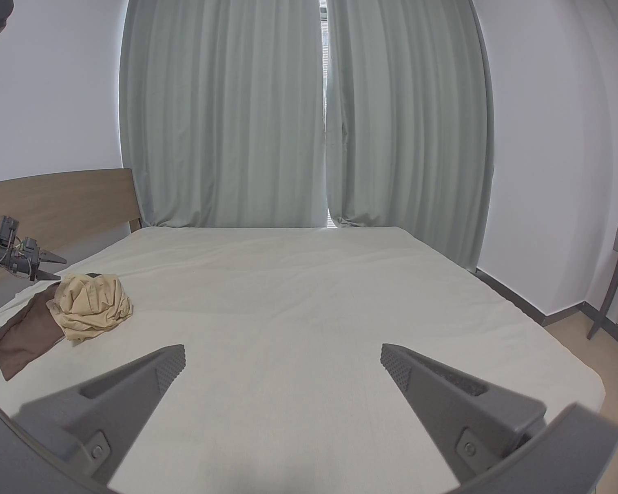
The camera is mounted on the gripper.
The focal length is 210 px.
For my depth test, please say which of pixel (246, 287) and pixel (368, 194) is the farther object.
pixel (368, 194)

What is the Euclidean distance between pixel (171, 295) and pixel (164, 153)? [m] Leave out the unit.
1.184

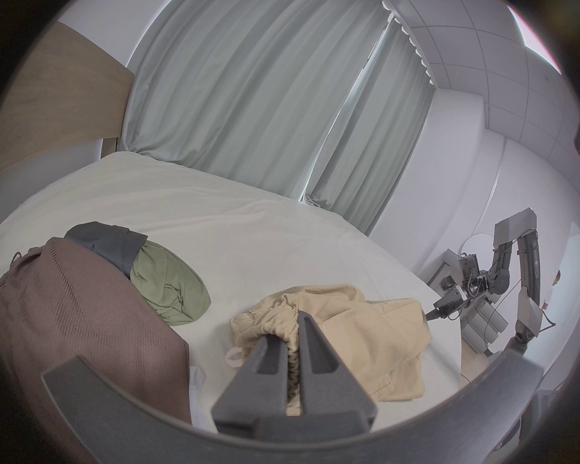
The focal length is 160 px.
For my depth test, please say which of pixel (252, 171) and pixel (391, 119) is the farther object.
pixel (391, 119)

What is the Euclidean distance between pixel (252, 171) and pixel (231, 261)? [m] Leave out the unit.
0.937

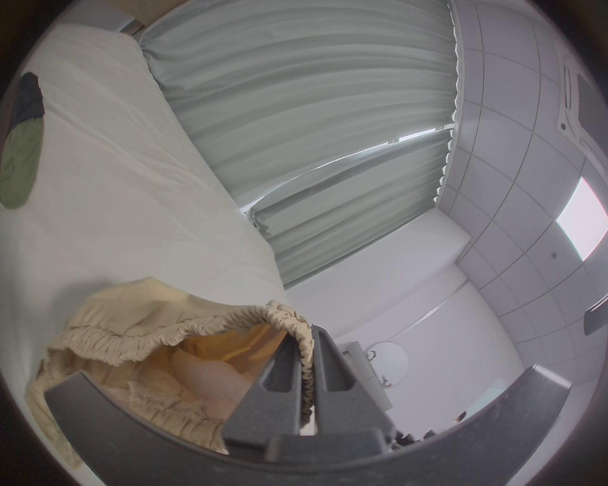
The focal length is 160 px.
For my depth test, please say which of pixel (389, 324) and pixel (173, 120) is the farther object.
pixel (389, 324)

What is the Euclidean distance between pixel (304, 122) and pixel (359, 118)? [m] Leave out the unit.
0.444

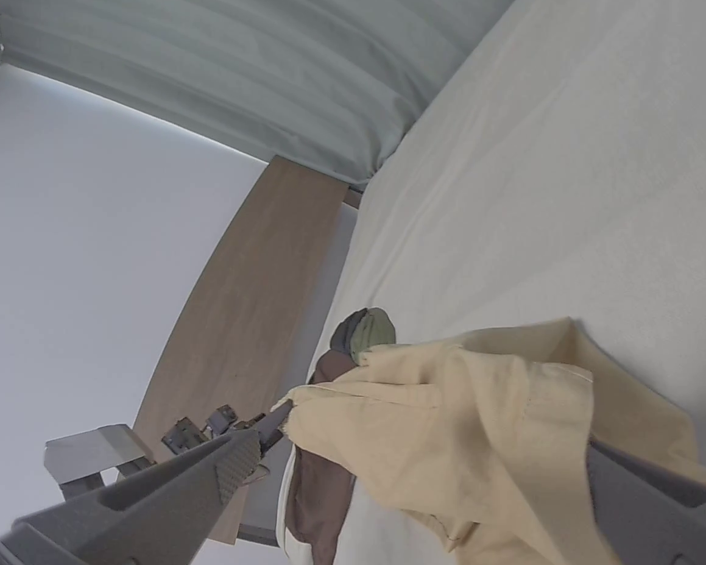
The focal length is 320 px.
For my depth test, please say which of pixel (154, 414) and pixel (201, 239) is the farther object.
pixel (201, 239)

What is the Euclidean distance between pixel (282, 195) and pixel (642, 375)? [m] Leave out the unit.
1.382

